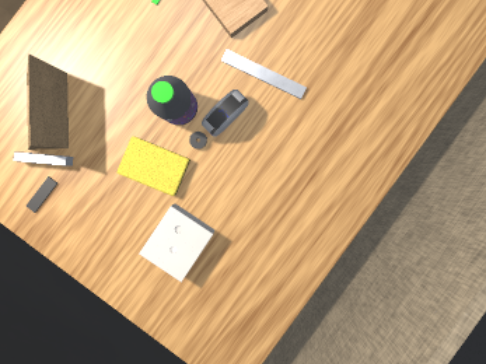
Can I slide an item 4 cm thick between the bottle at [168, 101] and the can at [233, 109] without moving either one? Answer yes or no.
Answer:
No.
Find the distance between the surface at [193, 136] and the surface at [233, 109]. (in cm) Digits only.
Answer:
10
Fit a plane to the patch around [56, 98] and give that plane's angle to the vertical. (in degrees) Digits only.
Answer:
0
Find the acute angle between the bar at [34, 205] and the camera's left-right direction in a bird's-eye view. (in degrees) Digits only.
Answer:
53
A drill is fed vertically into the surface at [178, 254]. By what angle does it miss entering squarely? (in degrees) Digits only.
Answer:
3
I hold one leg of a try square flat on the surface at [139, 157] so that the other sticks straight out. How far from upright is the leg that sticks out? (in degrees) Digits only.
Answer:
0
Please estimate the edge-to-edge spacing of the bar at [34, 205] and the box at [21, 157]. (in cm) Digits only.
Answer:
2
